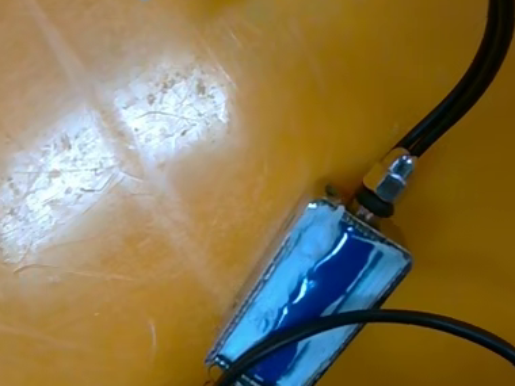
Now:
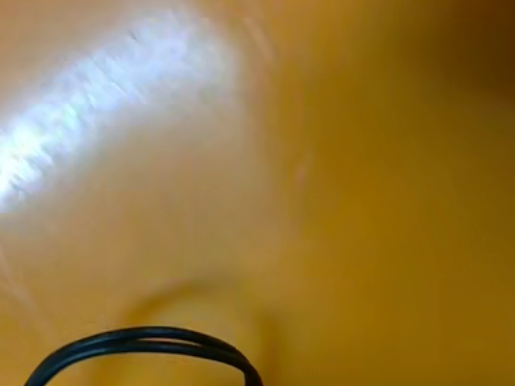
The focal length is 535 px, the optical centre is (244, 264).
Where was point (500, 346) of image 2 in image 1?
out of view
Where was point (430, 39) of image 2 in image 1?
out of view
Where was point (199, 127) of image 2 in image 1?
out of view
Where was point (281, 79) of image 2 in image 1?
out of view
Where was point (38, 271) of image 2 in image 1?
out of view
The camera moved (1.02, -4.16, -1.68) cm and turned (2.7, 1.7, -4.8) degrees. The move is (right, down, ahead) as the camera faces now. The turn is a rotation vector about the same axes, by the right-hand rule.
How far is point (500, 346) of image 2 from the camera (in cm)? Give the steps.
Same point in image 1: out of view, so can't triangulate
Depth ≈ 9.0 cm
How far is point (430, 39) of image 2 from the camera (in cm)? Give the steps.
Same point in image 1: out of view, so can't triangulate
Depth ≈ 7.9 cm
